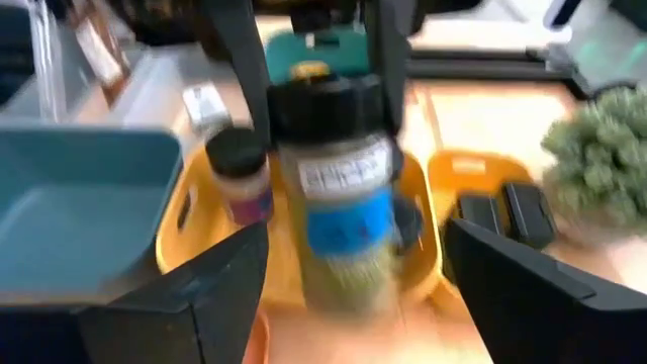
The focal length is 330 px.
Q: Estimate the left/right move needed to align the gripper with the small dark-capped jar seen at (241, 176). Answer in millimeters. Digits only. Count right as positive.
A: -72
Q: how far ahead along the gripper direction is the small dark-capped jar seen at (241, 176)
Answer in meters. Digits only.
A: 0.142
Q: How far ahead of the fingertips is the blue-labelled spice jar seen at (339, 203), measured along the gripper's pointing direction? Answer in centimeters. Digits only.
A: 2.5
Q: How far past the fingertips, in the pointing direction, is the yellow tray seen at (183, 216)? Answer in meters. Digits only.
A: 0.145
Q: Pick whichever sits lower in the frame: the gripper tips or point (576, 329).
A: point (576, 329)
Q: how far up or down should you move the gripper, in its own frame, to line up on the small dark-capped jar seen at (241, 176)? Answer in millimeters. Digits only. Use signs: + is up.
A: -29
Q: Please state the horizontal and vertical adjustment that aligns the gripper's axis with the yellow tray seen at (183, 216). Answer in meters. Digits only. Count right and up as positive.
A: (-0.122, -0.064)
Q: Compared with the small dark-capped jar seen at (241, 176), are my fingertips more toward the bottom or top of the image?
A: bottom
